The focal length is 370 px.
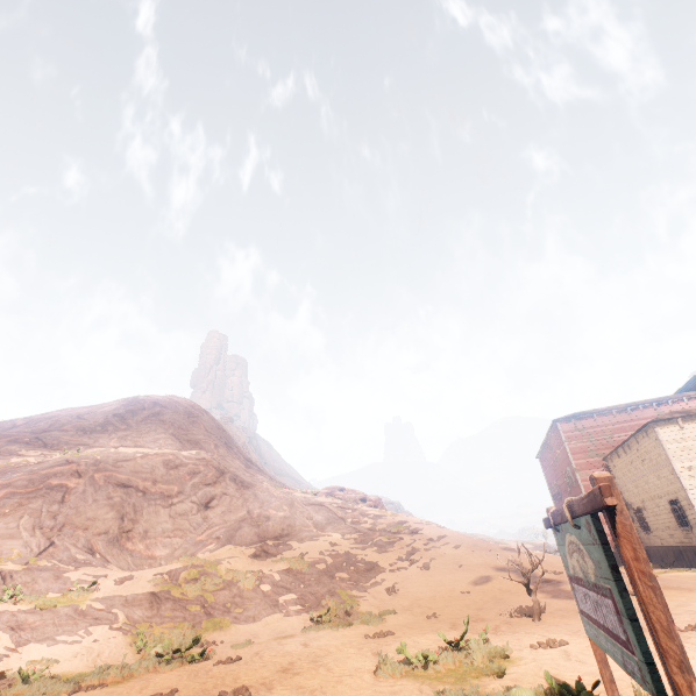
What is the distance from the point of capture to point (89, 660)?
1042 centimetres

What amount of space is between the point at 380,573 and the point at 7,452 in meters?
29.5

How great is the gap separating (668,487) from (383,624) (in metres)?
18.3

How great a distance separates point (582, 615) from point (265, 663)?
796cm

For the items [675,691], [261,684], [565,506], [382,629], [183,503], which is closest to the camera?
[675,691]

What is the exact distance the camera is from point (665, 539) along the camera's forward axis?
870 inches

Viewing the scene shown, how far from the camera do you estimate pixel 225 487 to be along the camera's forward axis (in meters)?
25.9

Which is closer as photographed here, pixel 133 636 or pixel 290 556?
pixel 133 636

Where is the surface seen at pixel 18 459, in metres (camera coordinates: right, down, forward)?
(-23.45, 8.00, 26.71)

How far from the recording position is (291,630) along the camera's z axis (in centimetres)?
1286

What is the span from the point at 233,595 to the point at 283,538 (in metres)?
6.70

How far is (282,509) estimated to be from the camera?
2447cm

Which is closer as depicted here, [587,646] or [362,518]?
[587,646]

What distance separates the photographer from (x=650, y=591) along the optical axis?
231cm

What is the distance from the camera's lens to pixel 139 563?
19015 millimetres

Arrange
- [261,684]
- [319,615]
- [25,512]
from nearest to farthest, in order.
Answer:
[261,684] → [319,615] → [25,512]

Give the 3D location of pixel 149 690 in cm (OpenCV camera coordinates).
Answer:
(-407, 707, 763)

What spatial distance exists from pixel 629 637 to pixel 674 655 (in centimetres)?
55

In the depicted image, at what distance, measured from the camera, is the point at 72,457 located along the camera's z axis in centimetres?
2386

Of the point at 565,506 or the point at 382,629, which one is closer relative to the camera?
the point at 565,506

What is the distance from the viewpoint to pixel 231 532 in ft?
71.5

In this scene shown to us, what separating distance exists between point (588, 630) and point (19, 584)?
17.4m

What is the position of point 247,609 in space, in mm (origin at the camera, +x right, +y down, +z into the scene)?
(-3884, 10148, 14342)
